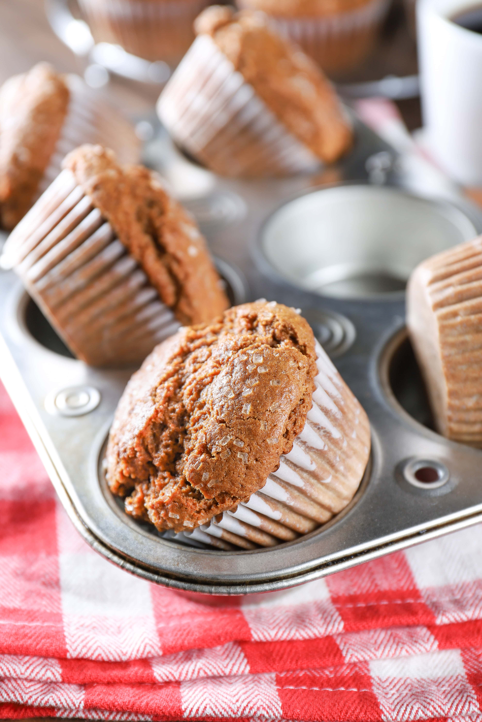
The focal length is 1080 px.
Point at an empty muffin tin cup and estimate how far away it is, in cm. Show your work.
Location: (357, 239)
Edges: (261, 250), (474, 228)
Size in the image = √((474 - 261)² + (250 - 228)²) = 214 px
True size ≈ 8.1 cm
Distance from the camera = focal length · true size / size in the image = 1080 · 8.1 / 214 = 40.9 cm
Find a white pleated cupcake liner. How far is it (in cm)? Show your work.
Location: (302, 475)
Edges: (240, 547), (360, 406)
Size in the image = √((360 - 240)² + (547 - 406)²) = 185 px
True size ≈ 4.6 cm
Distance from the camera = focal length · true size / size in the image = 1080 · 4.6 / 185 = 26.9 cm
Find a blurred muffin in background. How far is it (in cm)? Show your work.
Location: (251, 101)
Edges: (185, 56), (338, 157)
Size in the image = √((338 - 185)² + (157 - 56)²) = 183 px
True size ≈ 6.9 cm
Distance from the camera = focal length · true size / size in the image = 1080 · 6.9 / 183 = 40.7 cm
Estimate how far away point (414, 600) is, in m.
0.280
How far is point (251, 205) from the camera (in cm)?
40.0
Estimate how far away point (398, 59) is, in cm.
52.7
